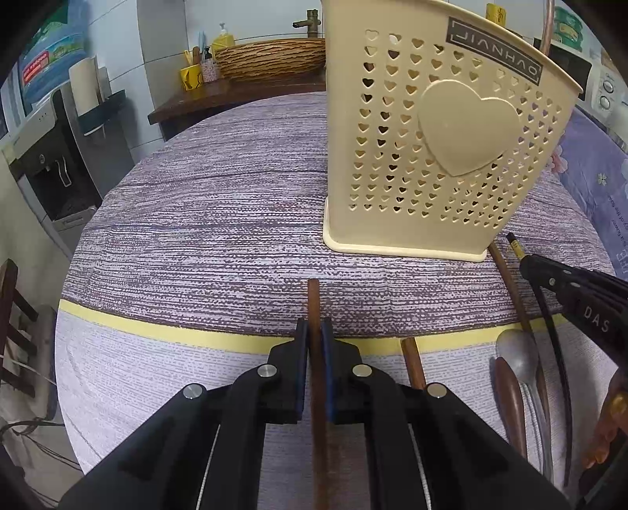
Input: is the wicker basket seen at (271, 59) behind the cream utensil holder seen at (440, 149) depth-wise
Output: Yes
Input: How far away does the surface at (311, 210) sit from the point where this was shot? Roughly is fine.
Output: ~188 millimeters
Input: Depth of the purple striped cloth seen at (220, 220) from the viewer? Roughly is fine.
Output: ~183 millimeters
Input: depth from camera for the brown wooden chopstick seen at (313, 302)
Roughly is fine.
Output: ~138 millimeters
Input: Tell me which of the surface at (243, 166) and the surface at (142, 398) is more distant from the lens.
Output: The surface at (243, 166)
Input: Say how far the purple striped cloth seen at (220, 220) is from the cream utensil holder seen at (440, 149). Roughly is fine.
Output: ~163 millimeters
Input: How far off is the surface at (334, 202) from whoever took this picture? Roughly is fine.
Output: ~136 millimeters
